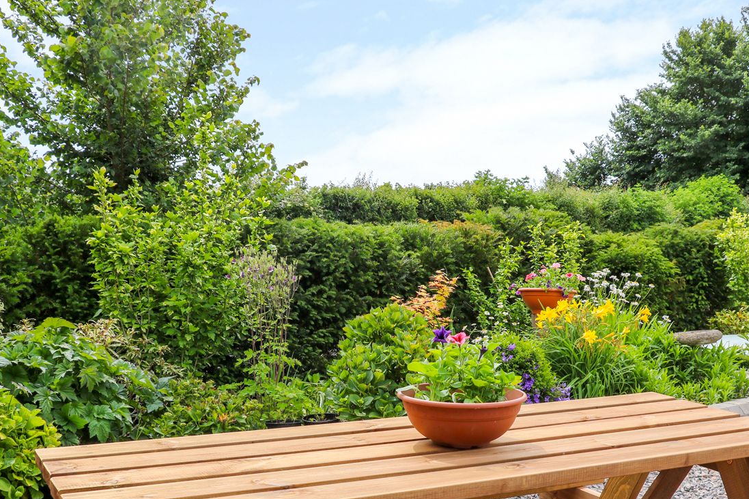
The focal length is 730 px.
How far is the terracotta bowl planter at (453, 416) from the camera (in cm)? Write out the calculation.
Edges: (396, 394), (525, 398)
Real span ≈ 34.0 cm
Apparent span = sqrt((525 - 396)^2 + (398 - 394)^2) = 129 px
Depth = focal length * real span / apparent span = 730 * 34.0 / 129 = 192.4 cm
